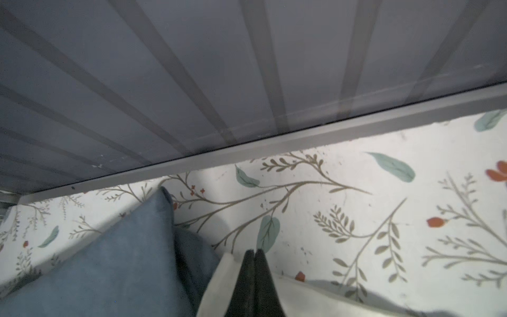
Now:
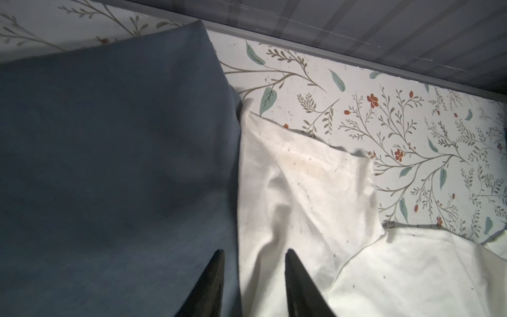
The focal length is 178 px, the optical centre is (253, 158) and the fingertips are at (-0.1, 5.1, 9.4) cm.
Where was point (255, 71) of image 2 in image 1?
[247, 199]
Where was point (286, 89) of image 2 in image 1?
[293, 211]
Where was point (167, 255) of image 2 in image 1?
out of view
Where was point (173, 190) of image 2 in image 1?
out of view
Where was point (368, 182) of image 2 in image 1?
out of view
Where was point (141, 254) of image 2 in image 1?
out of view
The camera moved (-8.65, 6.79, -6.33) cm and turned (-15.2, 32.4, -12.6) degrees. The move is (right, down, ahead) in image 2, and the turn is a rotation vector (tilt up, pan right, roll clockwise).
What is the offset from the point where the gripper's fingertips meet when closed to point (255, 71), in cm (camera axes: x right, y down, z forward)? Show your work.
In image 1: (247, 199)
Lens distortion: small
Corrected for the turn = (247, 199) rotated by (15.2, -32.4, 12.6) degrees = (128, 138)
Shift in x = 128 - 255 = -127 px
Pixels from centre = 128 - 253 = -125 px
Depth = (focal length × move right - pixels from centre × move ahead) / shift = (178 × (-8.65) - (-125) × (-6.33)) / (-127) = (-1539.7 - 791.25) / (-127) = -2330.95 / (-127) = 18.4 cm
Right of the camera ≈ 0.2 cm
Down from the camera ≈ -8.3 cm
From the fingertips = (right, down, depth) - fingertips = (0.2, -8.3, 18.4) - (-0.1, 5.1, 9.4) = (0.3, -13.4, 9.0) cm
If I closed now, would that point be between the fingertips? no
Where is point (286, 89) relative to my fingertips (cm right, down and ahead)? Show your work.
In image 1: (293, 211)
Lens distortion: small
Corrected for the turn = (293, 211) rotated by (15.2, -32.4, 12.6) degrees = (182, 159)
Shift in x = 182 - 286 = -104 px
Pixels from centre = 182 - 253 = -71 px
Depth = (focal length × move right - pixels from centre × move ahead) / shift = (178 × (-8.65) - (-71) × (-6.33)) / (-104) = (-1539.7 - 449.43) / (-104) = -1989.13 / (-104) = 19.1 cm
Right of the camera ≈ 3.5 cm
Down from the camera ≈ -6.9 cm
From the fingertips = (right, down, depth) - fingertips = (3.5, -6.9, 19.1) - (-0.1, 5.1, 9.4) = (3.6, -12.0, 9.7) cm
If I closed now, would that point be between the fingertips? no
